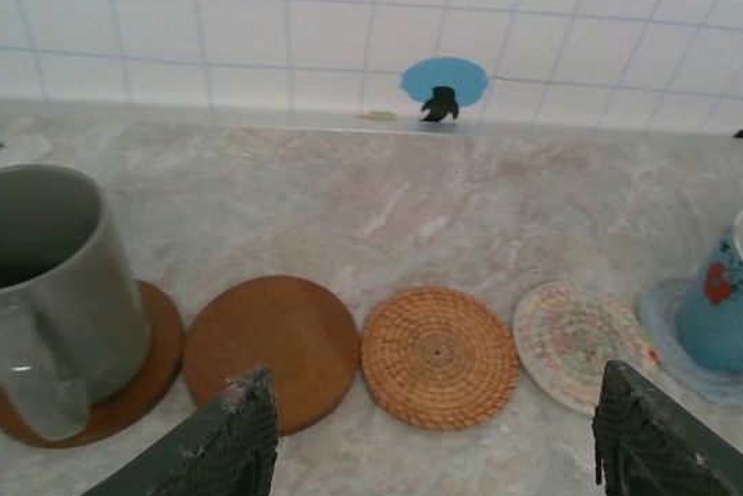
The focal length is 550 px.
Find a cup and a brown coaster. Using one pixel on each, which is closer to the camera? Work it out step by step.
Cup: pixel (67, 324), depth ≈ 24.9 cm
Brown coaster: pixel (440, 366), depth ≈ 36.0 cm
Depths: 24.9 < 36.0
Closer: cup
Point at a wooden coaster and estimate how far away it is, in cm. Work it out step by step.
Location: (284, 324)
Edge pixels: (193, 323), (355, 377)
Size in pixels = sqrt((355 - 193)^2 + (377 - 323)^2) = 171 px
Actual size ≈ 11.0 cm
Distance = focal length * actual size / size in pixels = 550 * 11.0 / 171 = 35.4 cm
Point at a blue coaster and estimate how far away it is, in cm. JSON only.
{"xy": [728, 389], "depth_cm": 37.9}
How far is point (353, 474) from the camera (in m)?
0.309
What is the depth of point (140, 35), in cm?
48.6
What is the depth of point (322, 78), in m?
0.542
